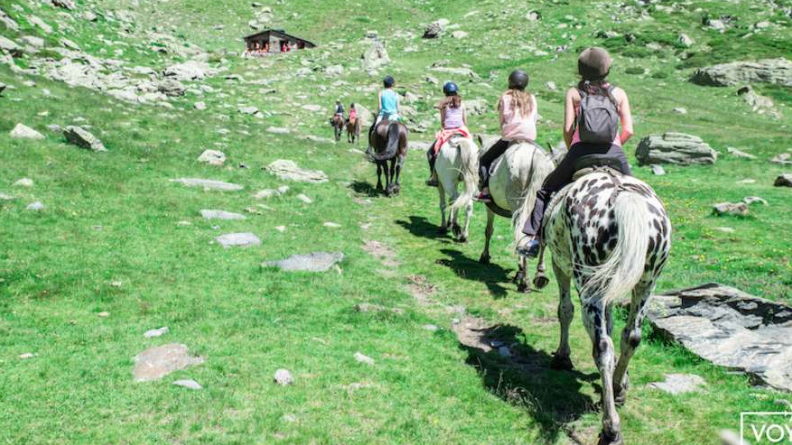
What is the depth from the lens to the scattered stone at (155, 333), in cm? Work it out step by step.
Edges: (143, 334), (168, 330)
Actual size across the view ≈ 36.4 cm
Size in pixels = √((168 - 143)² + (334 - 330)²) = 25 px
Focal length ≈ 500 px
Distance = focal length × actual size / size in pixels = 500 × 36.4 / 25 = 728.0 cm
